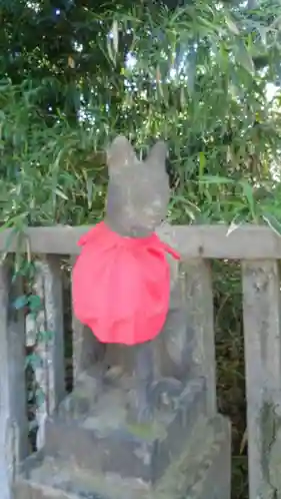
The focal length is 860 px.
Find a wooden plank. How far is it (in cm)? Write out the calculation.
Position in the image: (50, 339)
Edge pixels: (40, 447), (50, 255)
Size in pixels = √((50 - 40)² + (447 - 255)²) = 192 px
Physical size ≈ 42.2 cm
Distance = focal length · physical size / size in pixels = 860 · 42.2 / 192 = 189.0 cm
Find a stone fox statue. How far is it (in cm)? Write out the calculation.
Position in the image: (128, 265)
Edge pixels: (128, 142), (136, 417)
Size in pixels = √((136 - 128)² + (417 - 142)²) = 275 px
Physical size ≈ 49.3 cm
Distance = focal length · physical size / size in pixels = 860 · 49.3 / 275 = 154.2 cm
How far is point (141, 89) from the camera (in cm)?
206.6
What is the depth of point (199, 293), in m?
1.727
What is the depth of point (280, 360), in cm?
164.4
